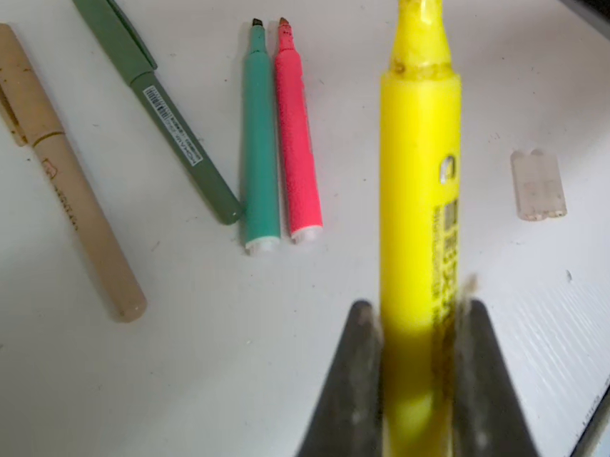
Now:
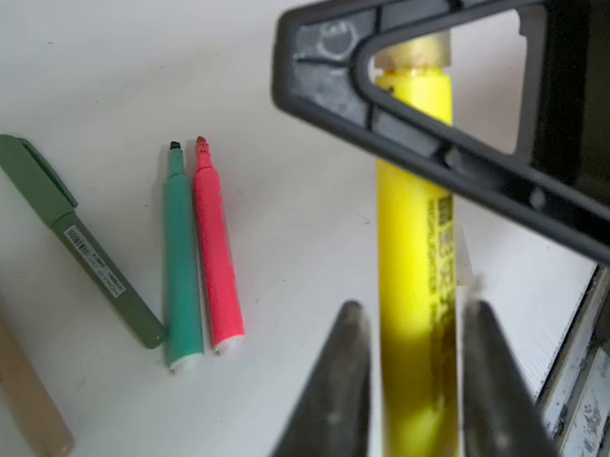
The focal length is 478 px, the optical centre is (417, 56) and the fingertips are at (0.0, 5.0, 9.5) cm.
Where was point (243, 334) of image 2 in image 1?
[321, 226]
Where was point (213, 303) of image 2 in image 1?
[291, 189]
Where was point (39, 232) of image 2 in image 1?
[118, 87]
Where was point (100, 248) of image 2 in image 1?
[178, 113]
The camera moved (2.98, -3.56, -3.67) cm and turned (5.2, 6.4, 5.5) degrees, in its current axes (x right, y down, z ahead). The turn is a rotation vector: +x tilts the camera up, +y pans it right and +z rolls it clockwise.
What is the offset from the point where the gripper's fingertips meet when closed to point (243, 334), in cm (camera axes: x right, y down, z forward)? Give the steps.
Same point in image 1: (321, 226)
Lens distortion: small, but non-square pixels can throw off triangulation
Depth ≈ 25.1 cm
Right of the camera ≈ -9.1 cm
Down from the camera ≈ 13.7 cm
From the fingertips = (right, down, depth) - fingertips = (-9.1, 13.7, 25.1) - (0.0, 5.0, 9.5) = (-9.1, 8.7, 15.6) cm
Is that point where the fingertips would close? no
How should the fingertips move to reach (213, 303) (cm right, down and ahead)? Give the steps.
Same point in image 1: (291, 189)
Lens distortion: small, but non-square pixels can throw off triangulation
Depth ≈ 25.5 cm
Right of the camera ≈ -10.9 cm
Down from the camera ≈ 12.4 cm
From the fingertips = (right, down, depth) - fingertips = (-10.9, 12.4, 25.5) - (0.0, 5.0, 9.5) = (-10.9, 7.4, 16.0) cm
Is that point where the fingertips would close? no
